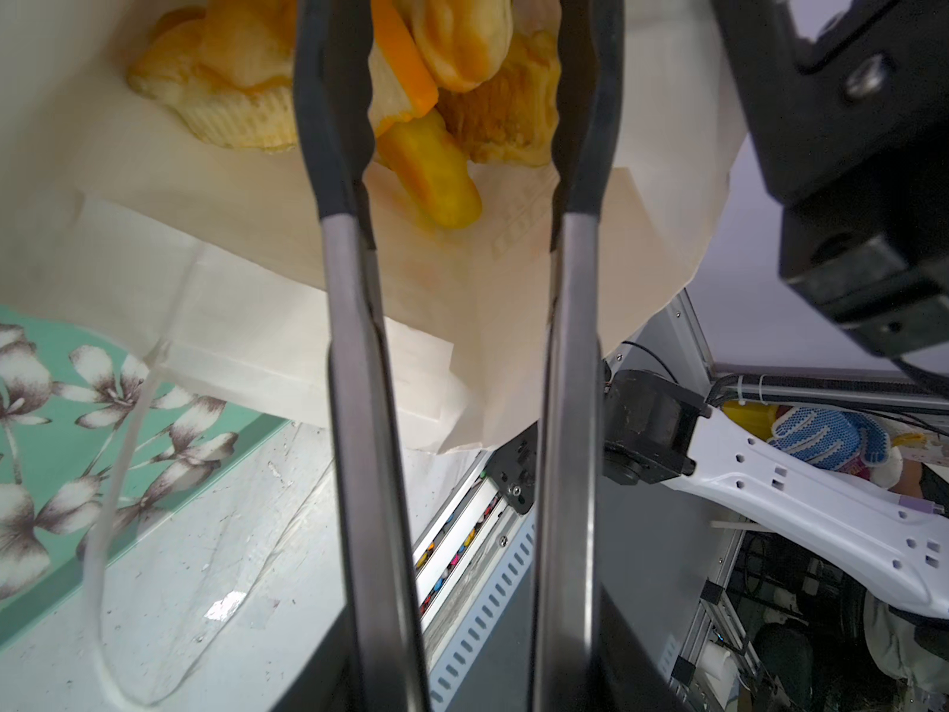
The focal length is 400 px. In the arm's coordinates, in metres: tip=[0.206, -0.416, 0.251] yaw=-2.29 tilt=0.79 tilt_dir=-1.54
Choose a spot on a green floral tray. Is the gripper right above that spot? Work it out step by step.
Green floral tray: at (31, 389)
Spot straight below the gripper: (279, 440)
Gap right in the picture ≈ -0.119 m
Gap up in the picture ≈ 0.037 m
Picture right, in the arm's axes = (cos(yaw), sin(yaw)) = (cos(-2.29), sin(-2.29)) = (-0.659, -0.752)
Picture up, in the arm's axes = (-sin(yaw), cos(yaw)) = (0.752, -0.659)
Move = gap right · picture right + gap up · picture up = -0.119 · (-0.659, -0.752) + 0.037 · (0.752, -0.659) = (0.106, 0.065) m
Goal = tip + move = (0.206, -0.416) + (0.106, 0.065) = (0.312, -0.351) m
Distance to move = √(0.106² + 0.065²) = 0.124 m
Lined up (within 0.02 m)? 0.124 ≥ 0.02, so no
